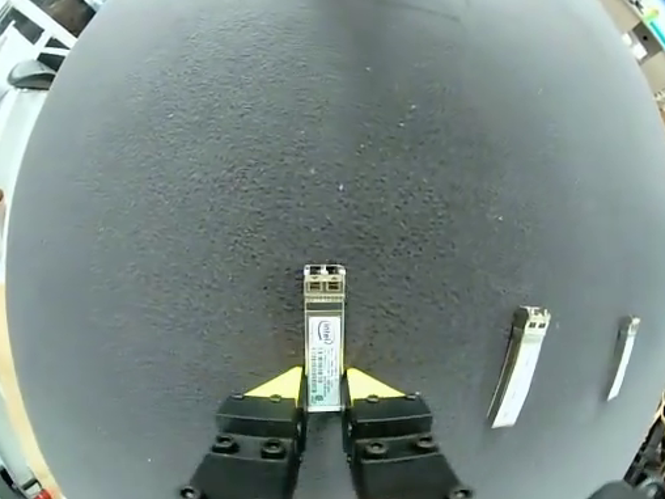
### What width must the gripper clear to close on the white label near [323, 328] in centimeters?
1.3 centimeters.

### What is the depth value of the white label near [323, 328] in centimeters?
9.5 centimeters.

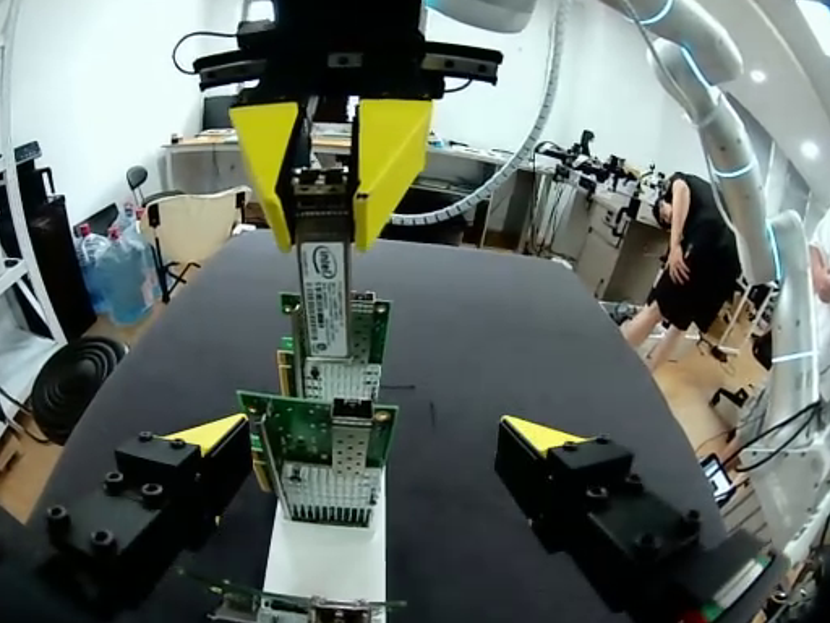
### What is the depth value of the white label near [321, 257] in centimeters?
8.5 centimeters.

